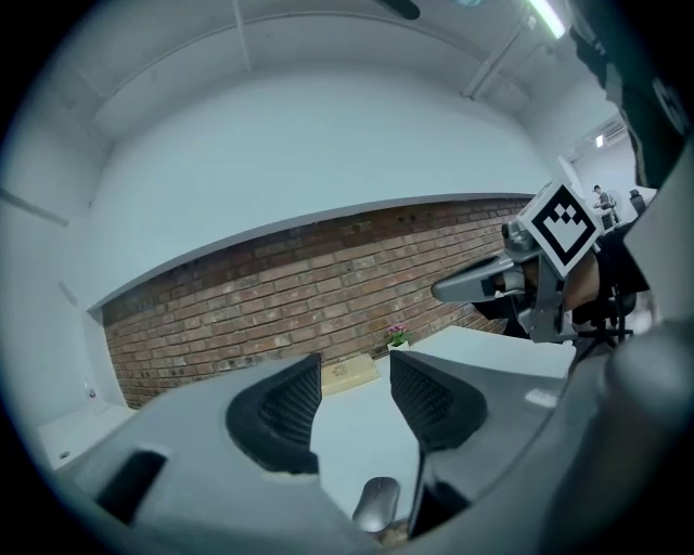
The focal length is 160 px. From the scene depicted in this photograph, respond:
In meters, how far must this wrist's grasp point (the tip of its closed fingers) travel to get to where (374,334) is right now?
0.67

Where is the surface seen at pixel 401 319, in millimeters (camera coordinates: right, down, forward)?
(246, 212, 757)

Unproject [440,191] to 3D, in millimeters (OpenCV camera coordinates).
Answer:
(459, -430, 722)

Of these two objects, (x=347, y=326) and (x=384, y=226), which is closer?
(x=347, y=326)

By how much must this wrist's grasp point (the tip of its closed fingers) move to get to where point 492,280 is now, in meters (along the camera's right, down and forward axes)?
(0.140, -0.048, 0.029)

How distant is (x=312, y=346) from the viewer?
26.94 inches

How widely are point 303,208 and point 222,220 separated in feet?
1.12

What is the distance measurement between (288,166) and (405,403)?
83.3 cm

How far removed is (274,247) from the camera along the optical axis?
2.331ft

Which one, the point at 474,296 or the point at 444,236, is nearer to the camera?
the point at 474,296

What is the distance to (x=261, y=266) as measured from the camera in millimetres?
693

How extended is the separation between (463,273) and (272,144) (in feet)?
3.04

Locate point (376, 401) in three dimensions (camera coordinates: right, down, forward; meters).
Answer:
(0.080, 0.390, 0.429)

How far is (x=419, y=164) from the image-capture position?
2.368ft

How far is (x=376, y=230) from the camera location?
79.3 cm

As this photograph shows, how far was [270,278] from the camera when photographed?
2.276ft

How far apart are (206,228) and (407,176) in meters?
0.93

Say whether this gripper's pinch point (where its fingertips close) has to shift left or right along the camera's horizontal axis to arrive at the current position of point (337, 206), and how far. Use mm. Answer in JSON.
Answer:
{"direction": "left", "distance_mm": 60}

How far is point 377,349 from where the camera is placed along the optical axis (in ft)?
2.37

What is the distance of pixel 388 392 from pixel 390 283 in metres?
0.47

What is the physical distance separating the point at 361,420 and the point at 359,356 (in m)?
0.33

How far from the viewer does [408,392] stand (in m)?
0.07

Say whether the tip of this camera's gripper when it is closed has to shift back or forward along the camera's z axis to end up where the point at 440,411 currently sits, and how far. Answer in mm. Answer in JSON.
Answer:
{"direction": "back", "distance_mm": 60}

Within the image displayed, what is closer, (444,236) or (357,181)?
(357,181)

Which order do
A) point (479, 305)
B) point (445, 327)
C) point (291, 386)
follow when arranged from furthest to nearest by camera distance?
point (445, 327)
point (479, 305)
point (291, 386)

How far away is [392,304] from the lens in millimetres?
759

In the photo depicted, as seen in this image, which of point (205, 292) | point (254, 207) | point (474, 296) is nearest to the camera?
point (474, 296)
